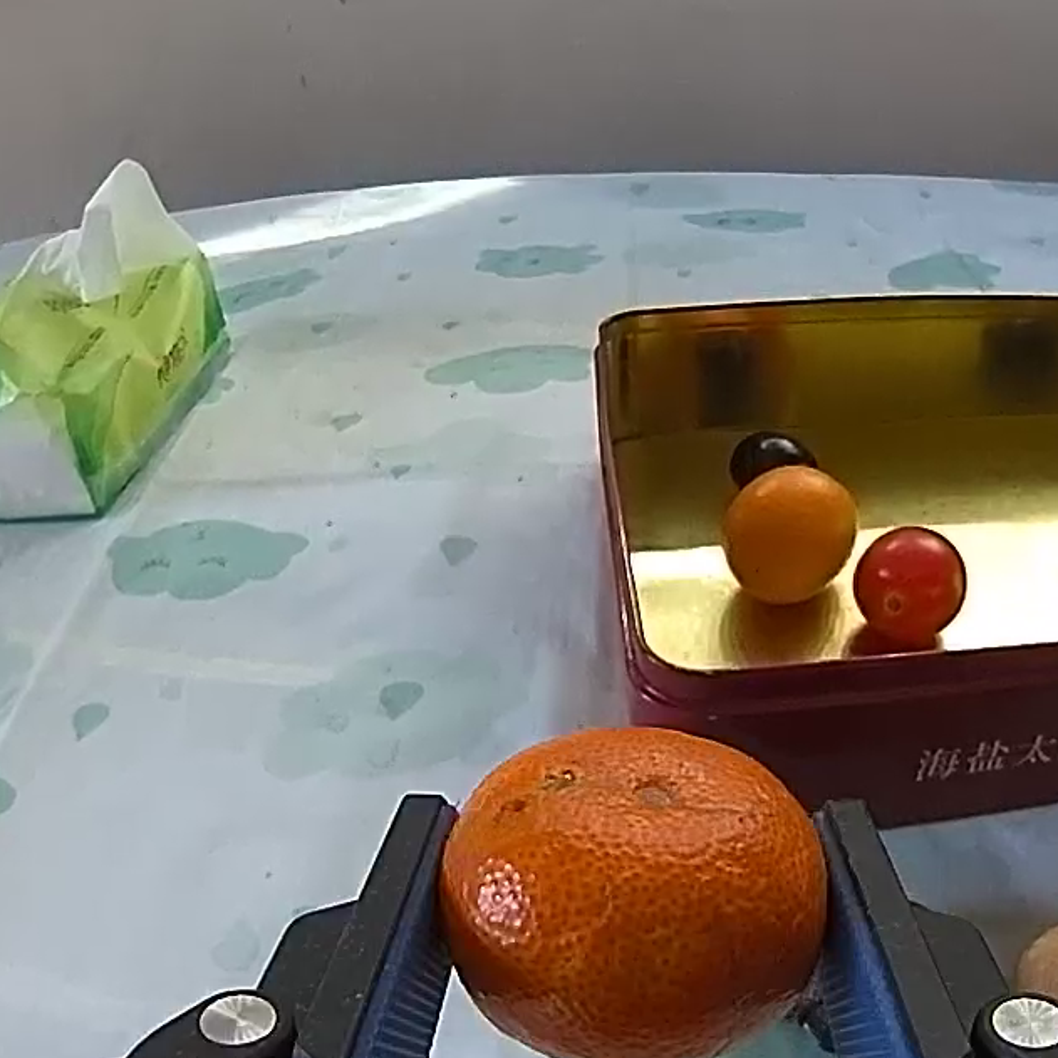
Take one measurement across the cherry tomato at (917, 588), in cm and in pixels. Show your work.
Physical span ≈ 3.0 cm
Opposite edges: (854, 588), (966, 588)
Span in the image = 966 - 854 = 112 px
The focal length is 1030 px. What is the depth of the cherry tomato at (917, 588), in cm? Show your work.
Distance from the camera = focal length · physical span / span in the image = 1030 · 3.0 / 112 = 27.6 cm
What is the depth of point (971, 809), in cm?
22.0
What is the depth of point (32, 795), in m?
0.23
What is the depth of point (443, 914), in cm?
10.0
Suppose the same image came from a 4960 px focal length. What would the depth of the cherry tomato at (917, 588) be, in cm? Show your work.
Distance from the camera = focal length · physical span / span in the image = 4960 · 3.0 / 112 = 132.9 cm
